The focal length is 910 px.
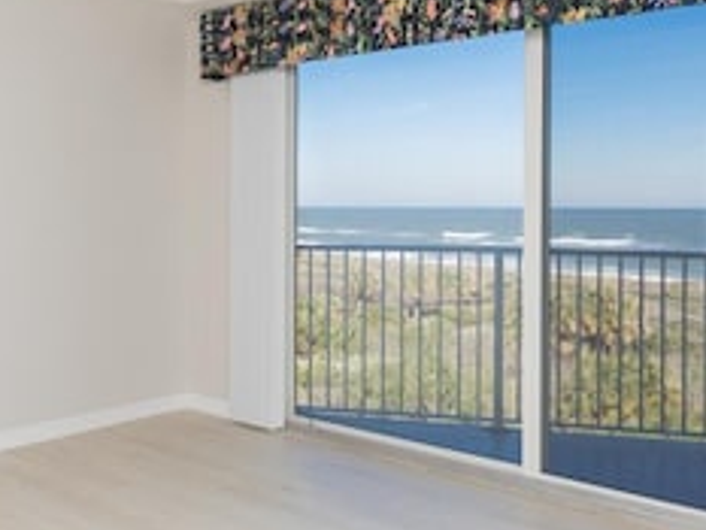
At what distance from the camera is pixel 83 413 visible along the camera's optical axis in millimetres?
4683

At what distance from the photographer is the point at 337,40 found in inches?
173

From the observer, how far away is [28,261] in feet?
14.4

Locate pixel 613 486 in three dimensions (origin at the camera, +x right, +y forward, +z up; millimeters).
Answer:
(1009, 3840, -872)

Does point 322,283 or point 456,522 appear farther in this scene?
point 322,283

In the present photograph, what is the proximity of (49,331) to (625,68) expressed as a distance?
117 inches

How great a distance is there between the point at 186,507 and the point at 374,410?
5.29 ft

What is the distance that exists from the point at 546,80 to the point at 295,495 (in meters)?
2.04

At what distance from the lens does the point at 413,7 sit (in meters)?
4.11

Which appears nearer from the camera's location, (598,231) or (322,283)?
(598,231)

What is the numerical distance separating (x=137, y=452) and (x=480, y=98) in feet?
7.69

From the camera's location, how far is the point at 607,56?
151 inches

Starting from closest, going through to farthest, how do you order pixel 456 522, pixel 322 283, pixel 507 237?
pixel 456 522
pixel 507 237
pixel 322 283

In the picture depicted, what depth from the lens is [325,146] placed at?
16.1ft

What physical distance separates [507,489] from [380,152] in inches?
71.1

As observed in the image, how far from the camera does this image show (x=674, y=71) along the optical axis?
3.72m

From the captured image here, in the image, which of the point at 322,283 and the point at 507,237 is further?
the point at 322,283

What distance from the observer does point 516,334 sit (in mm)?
4436

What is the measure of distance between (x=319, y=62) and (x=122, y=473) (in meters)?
2.30

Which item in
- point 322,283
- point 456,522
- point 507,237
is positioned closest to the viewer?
point 456,522

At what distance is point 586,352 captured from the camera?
159 inches

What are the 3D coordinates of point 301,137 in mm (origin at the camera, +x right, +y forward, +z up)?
(-302, 4919, 702)

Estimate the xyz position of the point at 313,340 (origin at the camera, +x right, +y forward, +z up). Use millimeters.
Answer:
(-242, 5024, -408)
